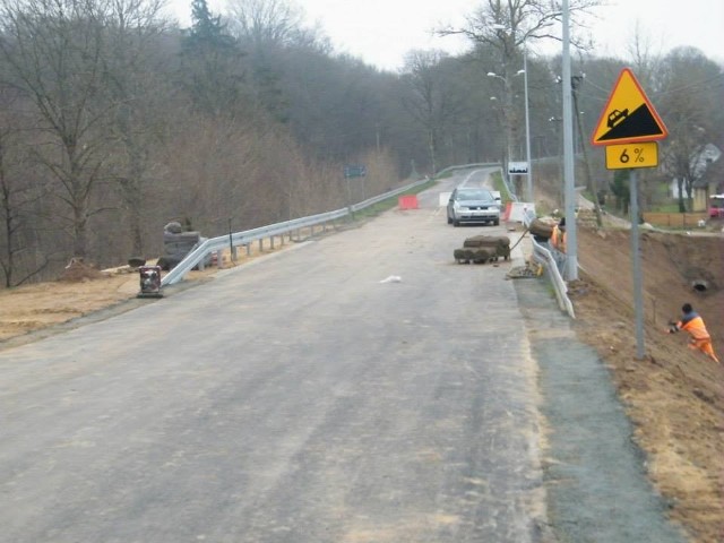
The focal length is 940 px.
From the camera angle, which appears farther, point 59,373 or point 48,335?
point 48,335

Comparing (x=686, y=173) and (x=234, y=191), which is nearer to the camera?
(x=234, y=191)

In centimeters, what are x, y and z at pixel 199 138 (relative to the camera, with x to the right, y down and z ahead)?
(-925, -757, 5359)

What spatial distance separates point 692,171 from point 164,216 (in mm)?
45778

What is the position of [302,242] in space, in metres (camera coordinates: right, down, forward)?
(-2.11, -1.03, 33.44)

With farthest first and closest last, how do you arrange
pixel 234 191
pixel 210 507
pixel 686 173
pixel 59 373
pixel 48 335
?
pixel 686 173 → pixel 234 191 → pixel 48 335 → pixel 59 373 → pixel 210 507

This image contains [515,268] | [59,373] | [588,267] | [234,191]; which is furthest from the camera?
[234,191]

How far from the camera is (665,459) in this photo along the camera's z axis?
7.23 m

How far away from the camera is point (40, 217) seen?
124ft

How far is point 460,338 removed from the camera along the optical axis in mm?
13250

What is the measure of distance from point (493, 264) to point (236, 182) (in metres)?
32.0

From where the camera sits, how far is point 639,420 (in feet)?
27.6

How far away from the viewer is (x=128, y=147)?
39.3 meters

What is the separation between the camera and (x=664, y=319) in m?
31.4

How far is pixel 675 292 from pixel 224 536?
3513 cm

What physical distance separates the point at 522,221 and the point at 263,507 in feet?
102

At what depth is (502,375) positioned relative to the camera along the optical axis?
10.6m

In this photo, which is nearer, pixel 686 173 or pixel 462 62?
pixel 462 62

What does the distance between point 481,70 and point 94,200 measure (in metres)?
35.5

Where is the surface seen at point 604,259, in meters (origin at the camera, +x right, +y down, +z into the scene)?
(8.75, -0.43, 33.91)

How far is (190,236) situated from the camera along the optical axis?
24000 millimetres

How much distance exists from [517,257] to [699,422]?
54.6 ft

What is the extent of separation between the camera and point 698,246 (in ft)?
143
